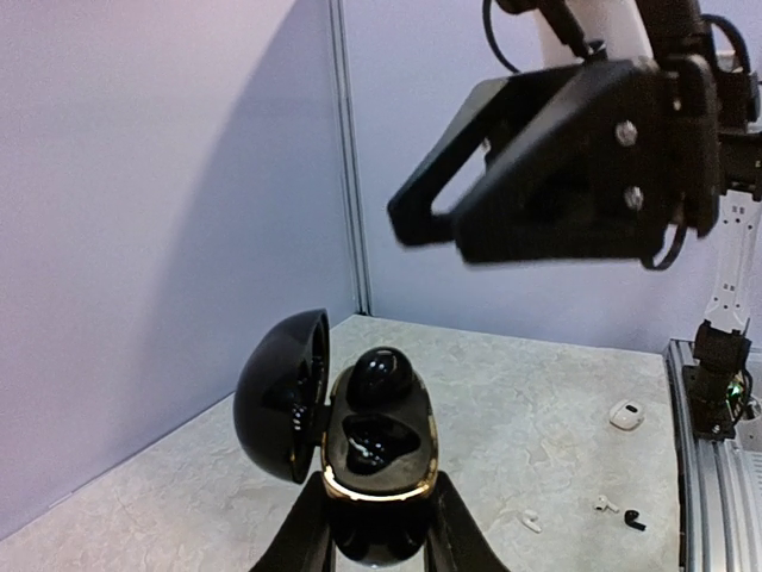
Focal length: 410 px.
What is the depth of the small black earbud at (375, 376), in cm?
10.1
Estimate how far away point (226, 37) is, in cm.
60.4
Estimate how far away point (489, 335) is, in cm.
80.7
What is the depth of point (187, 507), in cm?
41.6
